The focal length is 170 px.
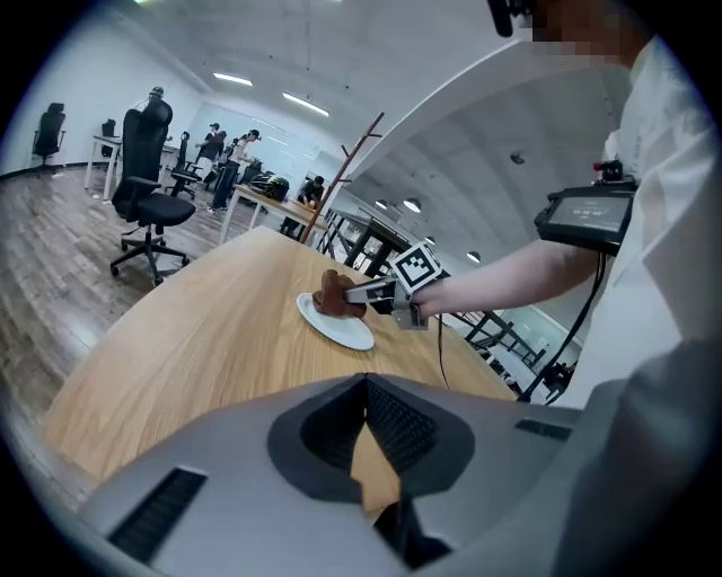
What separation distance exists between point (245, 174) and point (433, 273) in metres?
5.295

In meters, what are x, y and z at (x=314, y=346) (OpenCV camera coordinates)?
(-0.076, 0.095, 0.260)

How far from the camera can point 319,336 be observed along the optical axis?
28.7 centimetres

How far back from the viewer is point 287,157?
13.293 feet

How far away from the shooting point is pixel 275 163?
4.039 metres

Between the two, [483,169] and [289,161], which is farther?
[289,161]

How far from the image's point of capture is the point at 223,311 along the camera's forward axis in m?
0.207

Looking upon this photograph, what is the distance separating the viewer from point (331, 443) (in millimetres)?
65

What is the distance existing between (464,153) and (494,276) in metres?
4.301

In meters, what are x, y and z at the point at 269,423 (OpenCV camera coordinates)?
(-0.035, 0.052, 0.050)

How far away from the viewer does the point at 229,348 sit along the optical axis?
0.558ft

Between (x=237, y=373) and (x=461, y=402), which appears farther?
(x=237, y=373)

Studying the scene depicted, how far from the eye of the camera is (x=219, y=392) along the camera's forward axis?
124 millimetres

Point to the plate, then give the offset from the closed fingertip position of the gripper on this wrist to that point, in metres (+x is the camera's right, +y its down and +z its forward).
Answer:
(335, 327), offset (-0.059, 0.025, 0.221)

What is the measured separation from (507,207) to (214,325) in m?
5.509

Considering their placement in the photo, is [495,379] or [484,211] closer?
[495,379]

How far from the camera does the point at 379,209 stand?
5.689 metres

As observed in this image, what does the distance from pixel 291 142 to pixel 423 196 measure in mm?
4505

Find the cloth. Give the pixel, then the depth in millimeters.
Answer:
(331, 295), 328 millimeters
